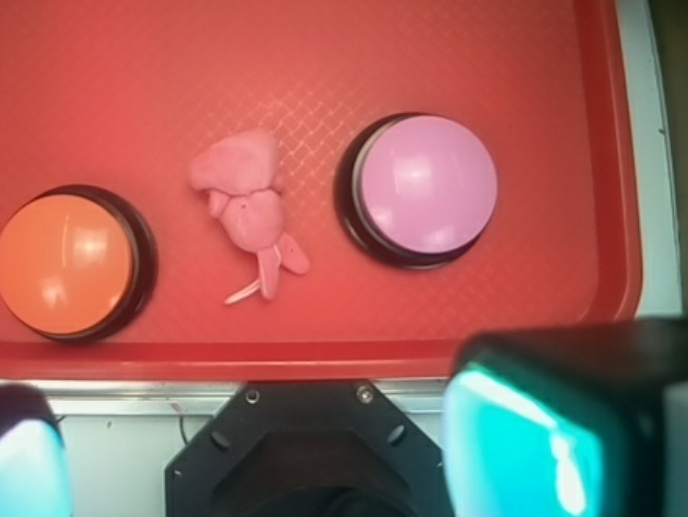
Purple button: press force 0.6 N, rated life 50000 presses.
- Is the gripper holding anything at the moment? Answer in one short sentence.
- No, the gripper isn't holding anything.
- What is the true 3D distance from the tray at pixel (98,2) to the spot at (413,297), in mm?
- 255 mm
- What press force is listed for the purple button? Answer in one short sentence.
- The purple button's listed press force is 0.6 N.
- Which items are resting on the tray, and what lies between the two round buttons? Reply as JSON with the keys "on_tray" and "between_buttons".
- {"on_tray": ["orange round button", "pink soft-looking figure", "purple round button"], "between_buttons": "pink soft-looking figure"}
- Quick check: how far is the spot at (272,395) from the spot at (687,304), in mm?
- 262 mm
- What's the range from the camera to the tray at pixel (98,2), in mm?
- 279 mm
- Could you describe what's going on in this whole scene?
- A camera looks down on a red tray holding two round dome-topped buttons, one orange and one purple, with a small pink figure lying between them. Along the bottom of the view are a black mechanical part and two blurry gripper fingers with glowing-looking blue-green surfaces. The tray sits on a pale surface with a metal strip along its near side.
- In terms of depth, which comes first from the camera: the spot at (687,304) or the spot at (468,148)?
- the spot at (468,148)
